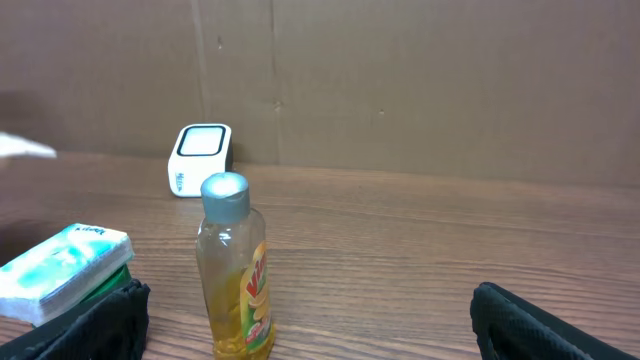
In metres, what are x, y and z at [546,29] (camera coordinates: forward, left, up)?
(0.492, -0.352, 0.228)

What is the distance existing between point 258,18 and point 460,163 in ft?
1.449

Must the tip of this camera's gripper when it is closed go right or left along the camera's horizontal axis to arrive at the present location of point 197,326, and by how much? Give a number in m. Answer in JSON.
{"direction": "left", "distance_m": 0.112}

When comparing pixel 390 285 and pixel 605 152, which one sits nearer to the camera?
pixel 390 285

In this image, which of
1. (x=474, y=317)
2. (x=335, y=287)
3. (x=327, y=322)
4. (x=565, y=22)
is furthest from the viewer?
(x=565, y=22)

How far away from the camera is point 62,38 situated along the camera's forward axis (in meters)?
0.621

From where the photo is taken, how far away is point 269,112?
2.015 ft

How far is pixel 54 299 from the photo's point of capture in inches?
7.90

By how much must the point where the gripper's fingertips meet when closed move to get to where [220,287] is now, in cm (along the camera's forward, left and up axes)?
(12.7, 6.6, -4.0)

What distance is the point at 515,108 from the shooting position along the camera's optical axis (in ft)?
1.788

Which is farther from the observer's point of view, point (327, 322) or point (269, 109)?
point (269, 109)

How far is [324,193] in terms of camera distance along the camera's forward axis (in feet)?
1.770

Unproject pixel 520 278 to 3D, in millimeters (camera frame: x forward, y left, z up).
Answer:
(359, -227, -112)

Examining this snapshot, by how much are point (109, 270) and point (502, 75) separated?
0.591m

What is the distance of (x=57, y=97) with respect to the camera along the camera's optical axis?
67.6 cm

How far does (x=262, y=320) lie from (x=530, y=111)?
545 millimetres

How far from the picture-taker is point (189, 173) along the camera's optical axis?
0.505 metres

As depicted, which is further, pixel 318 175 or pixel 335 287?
pixel 318 175

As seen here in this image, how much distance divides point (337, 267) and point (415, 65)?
364 millimetres

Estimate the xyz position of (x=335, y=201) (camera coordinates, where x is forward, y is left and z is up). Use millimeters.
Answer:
(518, -30, -37)

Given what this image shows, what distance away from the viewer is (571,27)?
0.486m

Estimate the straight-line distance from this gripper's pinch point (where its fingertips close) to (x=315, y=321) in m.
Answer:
0.236

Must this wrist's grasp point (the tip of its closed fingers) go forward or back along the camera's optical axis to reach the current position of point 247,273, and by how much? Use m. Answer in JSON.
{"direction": "forward", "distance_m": 0.130}

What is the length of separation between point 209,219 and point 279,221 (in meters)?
0.253

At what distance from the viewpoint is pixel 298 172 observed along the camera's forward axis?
0.615 meters

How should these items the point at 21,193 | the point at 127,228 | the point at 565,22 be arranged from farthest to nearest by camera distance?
the point at 21,193, the point at 565,22, the point at 127,228

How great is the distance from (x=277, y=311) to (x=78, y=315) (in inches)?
10.60
